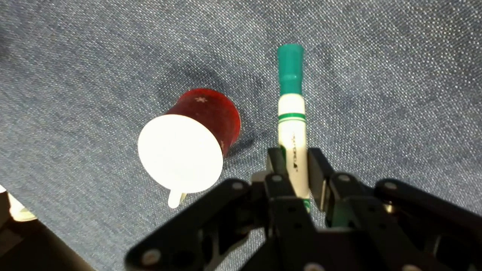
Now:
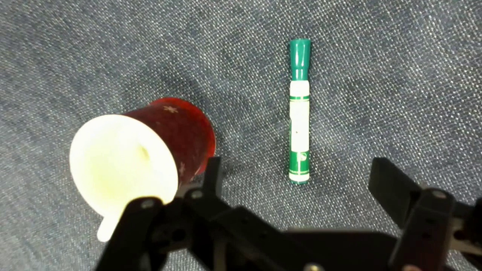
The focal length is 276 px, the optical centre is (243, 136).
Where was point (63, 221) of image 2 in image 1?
[130, 201]
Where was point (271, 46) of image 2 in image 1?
[271, 31]
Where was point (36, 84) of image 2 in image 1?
[85, 98]
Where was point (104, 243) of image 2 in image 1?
[168, 212]
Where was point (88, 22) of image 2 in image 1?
[116, 40]
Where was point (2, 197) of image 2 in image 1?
[77, 192]
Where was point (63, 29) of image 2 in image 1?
[98, 49]
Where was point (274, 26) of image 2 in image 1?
[270, 14]
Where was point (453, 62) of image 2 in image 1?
[424, 16]
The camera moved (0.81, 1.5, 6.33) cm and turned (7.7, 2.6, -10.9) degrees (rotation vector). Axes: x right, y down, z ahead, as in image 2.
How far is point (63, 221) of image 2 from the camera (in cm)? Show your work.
Same point in image 1: (130, 201)
Lens distortion: small
Corrected for the turn = (130, 201) rotated by (-7.7, -2.6, 10.9) degrees = (96, 218)
Parallax in x = 96 - 63 = 33 px
Pixels from centre = 96 - 243 = -147 px
Depth = (focal length * move right - pixels from centre * move ahead) / parallax = (276 * 0.81 - (-147) * 6.33) / 33 = (223.56 - (-930.51)) / 33 = 1154.07 / 33 = 35.0 cm
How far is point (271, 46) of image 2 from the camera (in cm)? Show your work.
Same point in image 1: (271, 31)
Lens distortion: small
Corrected for the turn = (271, 31) rotated by (-7.7, -2.6, 10.9) degrees = (273, 77)
Parallax in y = 77 - 46 = 31 px
Pixels from centre = 77 - 136 = -59 px
Depth = (focal length * move down - pixels from centre * move ahead) / parallax = (276 * 1.5 - (-59) * 6.33) / 31 = (414 - (-373.47)) / 31 = 787.47 / 31 = 25.4 cm
